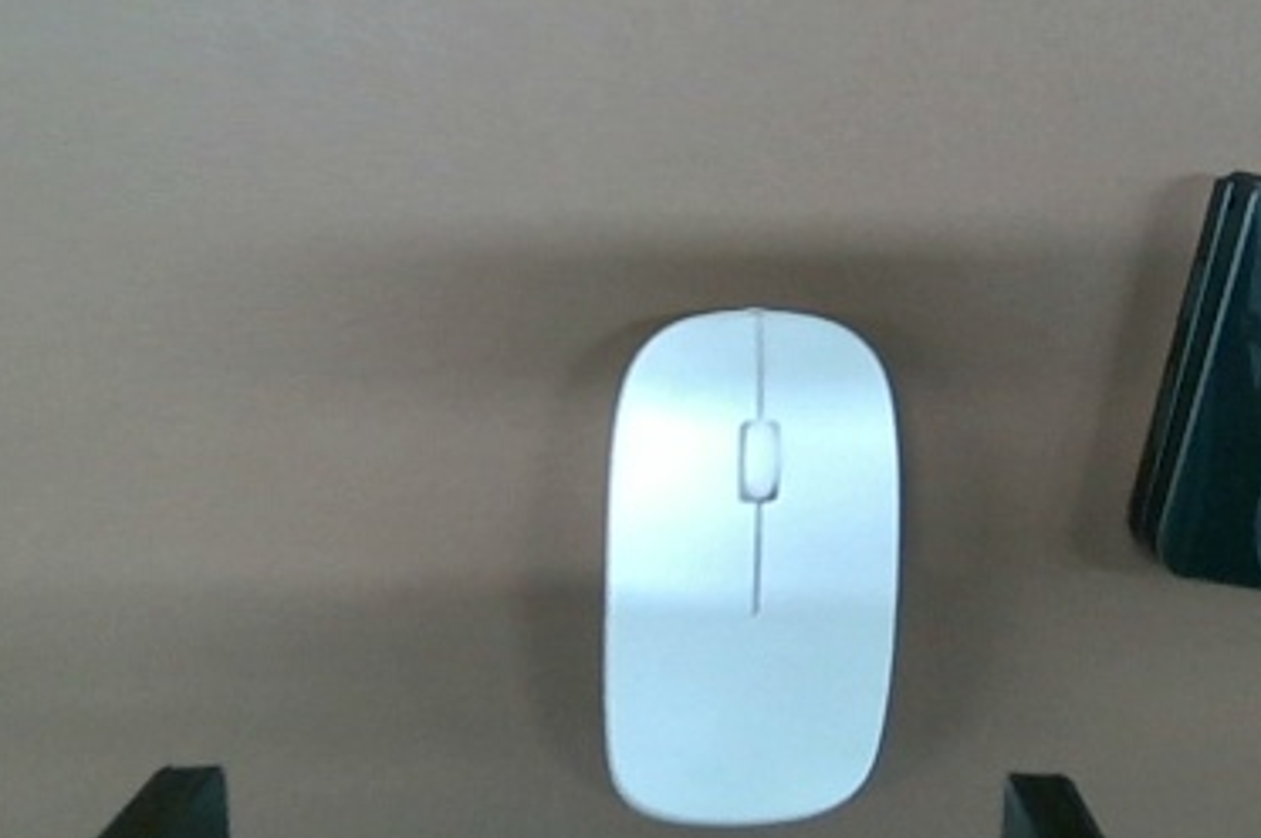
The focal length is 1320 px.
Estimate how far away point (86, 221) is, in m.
0.25
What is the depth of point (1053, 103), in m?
0.27
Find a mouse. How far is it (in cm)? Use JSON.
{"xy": [752, 454], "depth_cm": 25.4}
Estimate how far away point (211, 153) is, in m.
0.25
